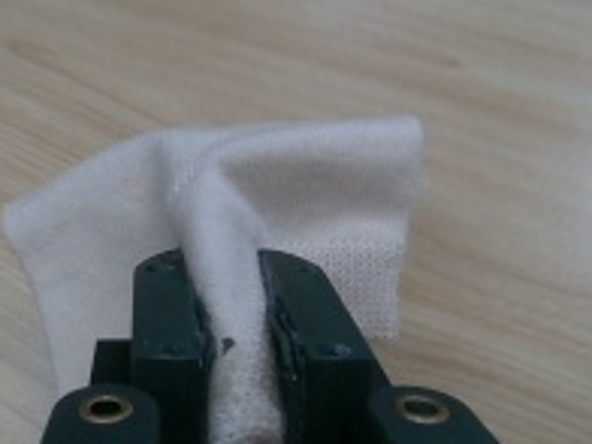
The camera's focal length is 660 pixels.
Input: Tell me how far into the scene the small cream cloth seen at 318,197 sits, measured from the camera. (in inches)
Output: 5.0 inches, roughly.
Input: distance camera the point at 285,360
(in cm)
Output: It's roughly 8.3 centimetres from the lens.
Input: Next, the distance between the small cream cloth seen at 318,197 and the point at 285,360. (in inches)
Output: ~1.9 inches
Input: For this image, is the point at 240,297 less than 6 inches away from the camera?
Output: Yes
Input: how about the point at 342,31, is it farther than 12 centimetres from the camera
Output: Yes
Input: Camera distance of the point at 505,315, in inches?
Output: About 6.4 inches from the camera.
